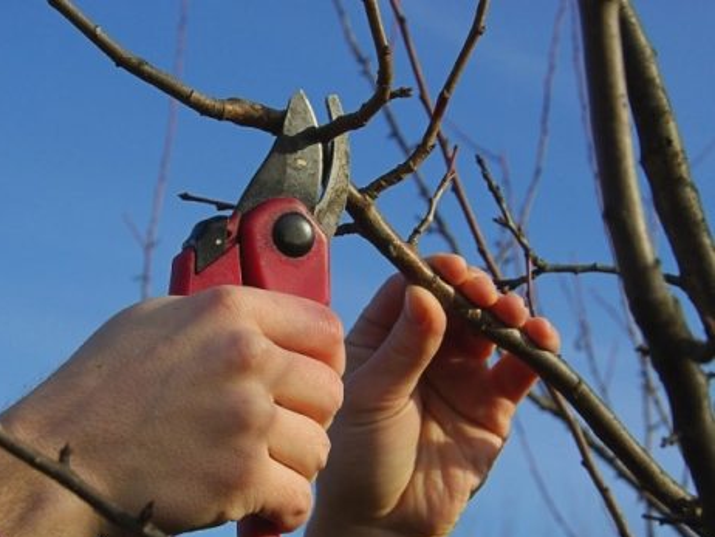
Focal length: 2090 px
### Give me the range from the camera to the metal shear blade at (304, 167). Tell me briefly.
Around 34.1 inches.

